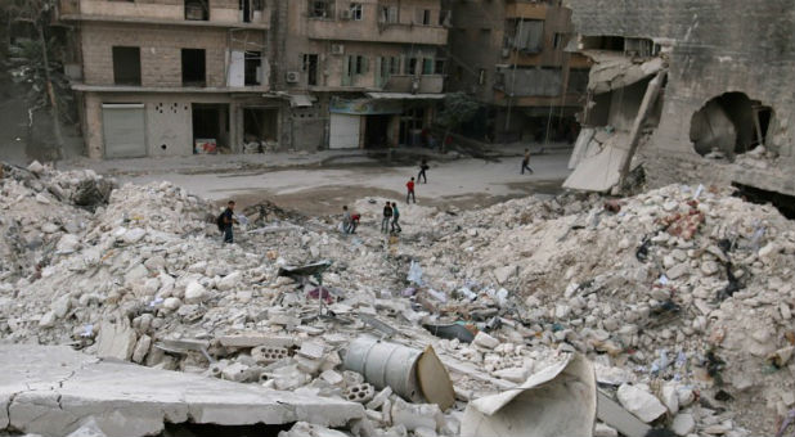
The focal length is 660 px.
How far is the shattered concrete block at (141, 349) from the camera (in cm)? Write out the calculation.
Endpoints: (147, 335), (137, 363)
True span ≈ 42.5 cm
Apparent span = √((147 − 137)² + (363 − 335)²) = 30 px
Depth = focal length × true span ÷ apparent span = 660 × 42.5 ÷ 30 = 935.0 cm
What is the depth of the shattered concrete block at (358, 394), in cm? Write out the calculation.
Endpoints: (345, 392), (374, 392)
True span ≈ 34.1 cm
Apparent span = 374 − 345 = 29 px
Depth = focal length × true span ÷ apparent span = 660 × 34.1 ÷ 29 = 776.1 cm
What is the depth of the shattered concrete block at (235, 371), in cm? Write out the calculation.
Endpoints: (221, 371), (246, 371)
True span ≈ 30.6 cm
Apparent span = 246 − 221 = 25 px
Depth = focal length × true span ÷ apparent span = 660 × 30.6 ÷ 25 = 807.8 cm
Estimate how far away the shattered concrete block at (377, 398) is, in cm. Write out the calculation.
Endpoints: (389, 387), (368, 409)
True span ≈ 34.4 cm
Apparent span = √((389 − 368)² + (409 − 387)²) = 30 px
Depth = focal length × true span ÷ apparent span = 660 × 34.4 ÷ 30 = 756.8 cm
